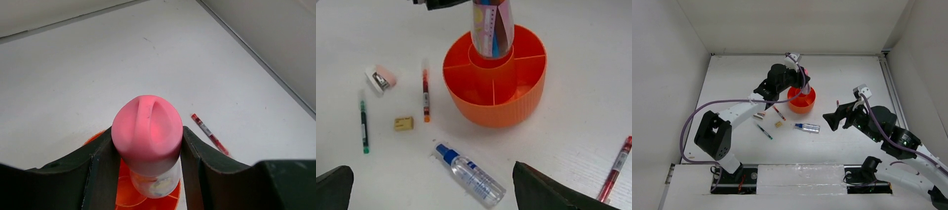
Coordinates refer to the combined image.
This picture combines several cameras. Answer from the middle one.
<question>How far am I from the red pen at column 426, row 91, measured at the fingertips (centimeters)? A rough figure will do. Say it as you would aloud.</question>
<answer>thirty-nine centimetres</answer>
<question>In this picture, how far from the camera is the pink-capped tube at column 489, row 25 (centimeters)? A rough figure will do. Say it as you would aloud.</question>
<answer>thirty centimetres</answer>
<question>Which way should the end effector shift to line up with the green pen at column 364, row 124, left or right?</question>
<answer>left</answer>
